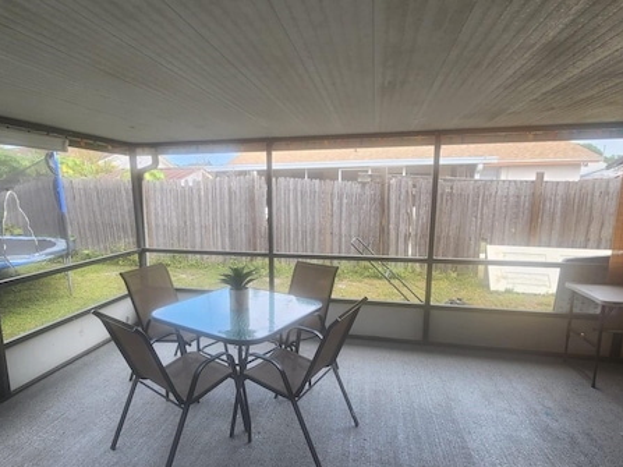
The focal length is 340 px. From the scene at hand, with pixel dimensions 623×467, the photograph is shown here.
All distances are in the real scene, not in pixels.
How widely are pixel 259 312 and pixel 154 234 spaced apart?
261cm

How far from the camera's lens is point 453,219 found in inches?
145

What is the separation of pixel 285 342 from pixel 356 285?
1.59m

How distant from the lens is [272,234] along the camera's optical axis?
3.99 meters

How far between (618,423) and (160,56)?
3.71 m

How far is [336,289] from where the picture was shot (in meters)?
4.23

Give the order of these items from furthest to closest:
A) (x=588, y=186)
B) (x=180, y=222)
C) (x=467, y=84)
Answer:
(x=180, y=222) → (x=588, y=186) → (x=467, y=84)

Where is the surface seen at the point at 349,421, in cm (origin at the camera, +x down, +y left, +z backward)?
(136, -26, -239)

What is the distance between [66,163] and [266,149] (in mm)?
2453

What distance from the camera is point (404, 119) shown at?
3022 millimetres

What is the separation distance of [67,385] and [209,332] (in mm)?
1695

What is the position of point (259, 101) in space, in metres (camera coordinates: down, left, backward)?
(-0.91, 0.37, -2.35)

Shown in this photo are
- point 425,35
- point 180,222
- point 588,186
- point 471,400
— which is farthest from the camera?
point 180,222

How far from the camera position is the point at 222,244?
418cm

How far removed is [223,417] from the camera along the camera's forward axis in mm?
2388

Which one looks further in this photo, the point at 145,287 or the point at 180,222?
the point at 180,222

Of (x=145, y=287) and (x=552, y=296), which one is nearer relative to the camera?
(x=145, y=287)

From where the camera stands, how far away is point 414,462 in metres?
2.04

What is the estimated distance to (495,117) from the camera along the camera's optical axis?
2.97 m

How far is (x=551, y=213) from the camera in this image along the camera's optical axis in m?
3.49

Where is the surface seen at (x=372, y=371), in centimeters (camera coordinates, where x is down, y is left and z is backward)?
(128, -55, -311)

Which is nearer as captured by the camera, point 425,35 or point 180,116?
point 425,35

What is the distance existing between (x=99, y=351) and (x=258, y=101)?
9.90ft
